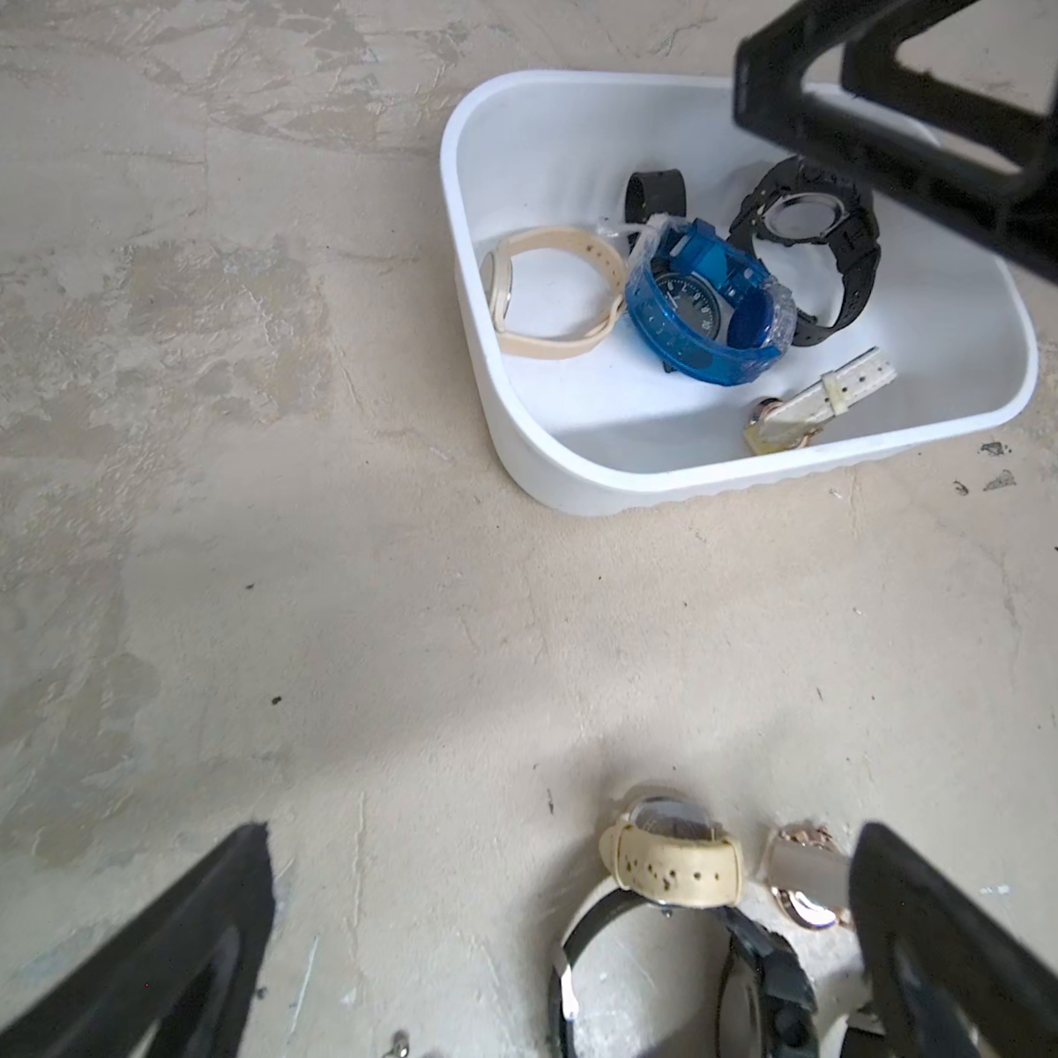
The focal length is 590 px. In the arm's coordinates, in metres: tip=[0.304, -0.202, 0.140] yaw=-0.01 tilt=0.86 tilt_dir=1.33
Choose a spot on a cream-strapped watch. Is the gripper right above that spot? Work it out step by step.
Cream-strapped watch: pixel (674, 863)
Where the gripper would land: (476, 798)
Offset right in the image ≈ 0.051 m
Offset up in the image ≈ -0.014 m
Image right, in the arm's axes = (cos(yaw), sin(yaw)) = (cos(-0.01), sin(-0.01)) = (1.000, -0.010)
Image up, in the arm's axes = (-sin(yaw), cos(yaw)) = (0.010, 1.000)
Move = offset right × image right + offset up × image up = 0.051 × (1.000, -0.010) + (-0.014) × (0.010, 1.000) = (0.051, -0.015) m
New position = tip + move = (0.304, -0.202) + (0.051, -0.015) = (0.355, -0.217) m
Distance to move = √(0.051² + (-0.015)²) = 0.053 m
Lined up (within 0.02 m)? 0.053 ≥ 0.02, so no
